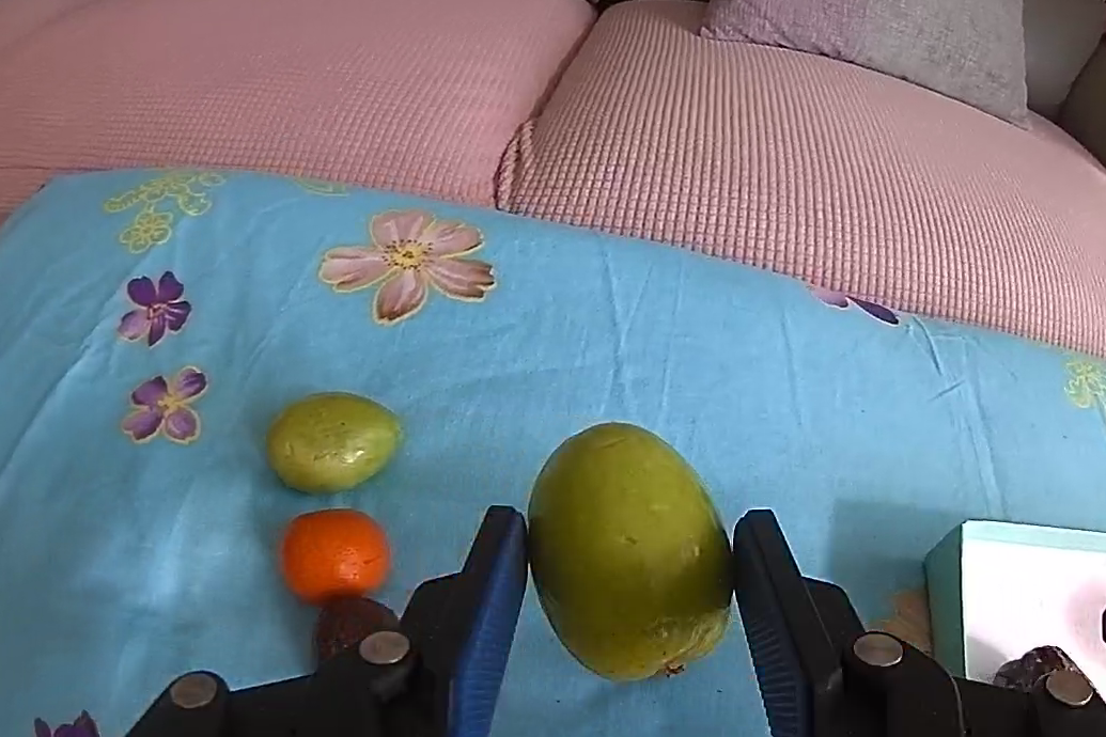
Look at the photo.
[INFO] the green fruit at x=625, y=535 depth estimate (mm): 112
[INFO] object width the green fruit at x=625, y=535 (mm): 36
